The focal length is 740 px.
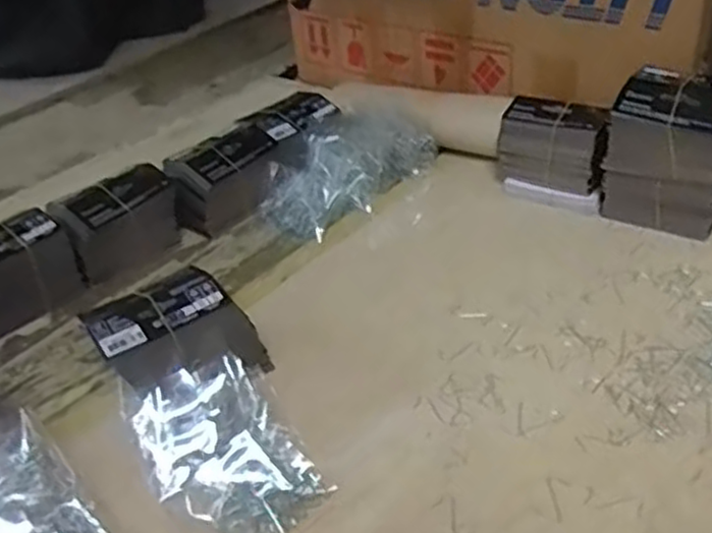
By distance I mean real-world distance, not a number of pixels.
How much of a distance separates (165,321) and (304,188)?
0.26m

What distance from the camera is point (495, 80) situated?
35.05 inches

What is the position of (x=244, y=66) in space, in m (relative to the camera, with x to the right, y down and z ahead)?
(-0.176, -0.317, 1.175)

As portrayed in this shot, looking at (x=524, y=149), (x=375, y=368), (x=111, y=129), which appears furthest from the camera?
(x=111, y=129)

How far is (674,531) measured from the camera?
1.440ft

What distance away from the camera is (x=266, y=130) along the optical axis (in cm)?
79.2

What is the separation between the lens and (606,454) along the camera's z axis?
49.2cm

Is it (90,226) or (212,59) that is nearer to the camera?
(90,226)

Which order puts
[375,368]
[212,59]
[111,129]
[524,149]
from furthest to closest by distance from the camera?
[212,59] > [111,129] > [524,149] > [375,368]

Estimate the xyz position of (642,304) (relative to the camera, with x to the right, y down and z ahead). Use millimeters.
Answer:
(236, 31, 612)

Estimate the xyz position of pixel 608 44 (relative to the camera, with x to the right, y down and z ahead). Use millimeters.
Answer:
(264, -233, 777)

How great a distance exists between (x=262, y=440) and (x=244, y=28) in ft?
3.02

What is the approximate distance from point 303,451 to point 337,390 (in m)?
0.07

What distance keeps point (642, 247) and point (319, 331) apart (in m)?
0.30

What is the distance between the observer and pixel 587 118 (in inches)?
27.98

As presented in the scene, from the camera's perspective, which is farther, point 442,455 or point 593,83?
point 593,83

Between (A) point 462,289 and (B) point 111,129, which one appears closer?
(A) point 462,289

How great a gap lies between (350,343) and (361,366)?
29 mm

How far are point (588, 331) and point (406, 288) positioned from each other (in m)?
0.16

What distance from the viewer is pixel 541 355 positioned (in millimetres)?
568

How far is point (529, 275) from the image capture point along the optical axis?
0.66 m

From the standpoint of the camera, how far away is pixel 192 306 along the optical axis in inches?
21.42

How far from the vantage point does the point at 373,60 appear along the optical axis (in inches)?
38.93
